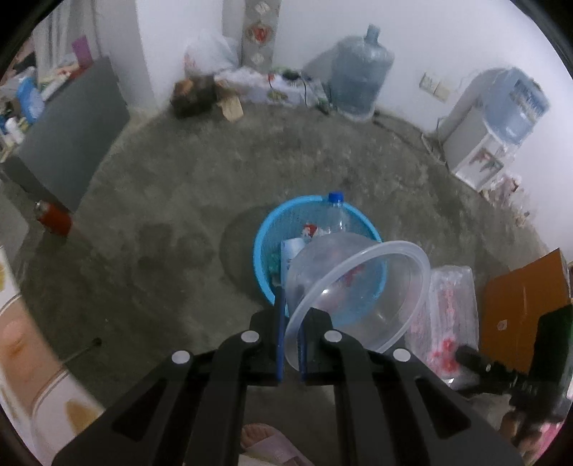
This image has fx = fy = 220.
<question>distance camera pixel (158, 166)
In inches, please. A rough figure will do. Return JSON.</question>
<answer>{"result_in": 26}</answer>
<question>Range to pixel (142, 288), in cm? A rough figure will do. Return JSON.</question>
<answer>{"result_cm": 51}</answer>
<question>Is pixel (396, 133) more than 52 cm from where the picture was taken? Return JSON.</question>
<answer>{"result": true}</answer>
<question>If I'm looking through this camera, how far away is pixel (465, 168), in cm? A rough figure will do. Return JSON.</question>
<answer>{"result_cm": 84}</answer>
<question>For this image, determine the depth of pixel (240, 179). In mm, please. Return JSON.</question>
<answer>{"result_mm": 677}</answer>
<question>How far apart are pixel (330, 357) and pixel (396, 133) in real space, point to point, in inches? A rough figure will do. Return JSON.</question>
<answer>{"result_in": 46}</answer>
